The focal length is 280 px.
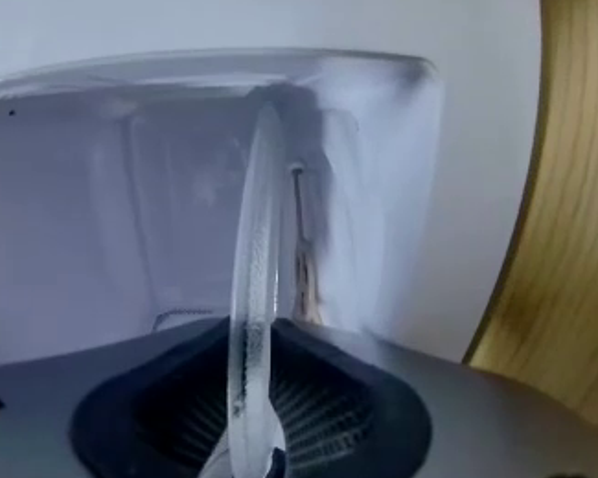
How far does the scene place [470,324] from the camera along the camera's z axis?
77 mm

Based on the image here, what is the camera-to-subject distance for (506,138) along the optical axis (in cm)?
5.3

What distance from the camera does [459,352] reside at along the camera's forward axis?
3.24 inches

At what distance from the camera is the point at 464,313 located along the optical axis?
0.244 ft

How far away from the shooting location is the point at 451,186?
5.7cm

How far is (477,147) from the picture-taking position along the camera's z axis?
0.05 meters

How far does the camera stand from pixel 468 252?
65 millimetres

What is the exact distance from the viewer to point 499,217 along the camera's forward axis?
62 millimetres
